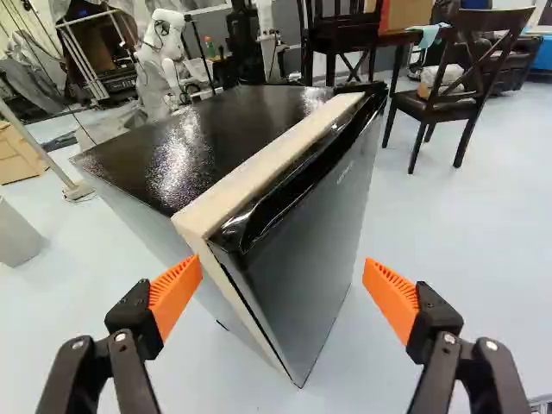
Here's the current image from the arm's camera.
The distance of the pale strip at [259, 168] from the door at [321, 245] is about 0.2 m.
The scene depth at the door at [321, 245] is 0.4 m.
Weighing the spot at [429, 338] against the pale strip at [259, 168] for camera distance, the nearer is the spot at [429, 338].
Along the camera's viewing axis, the spot at [115, 105] is 4.5 m out.
Out of the spot at [413, 63] and the spot at [263, 28], the one further from the camera is the spot at [413, 63].
Looking at the spot at [107, 216] and the spot at [295, 327], the one further back is the spot at [107, 216].
From the look of it, the spot at [116, 54] is 3.9 m from the camera.
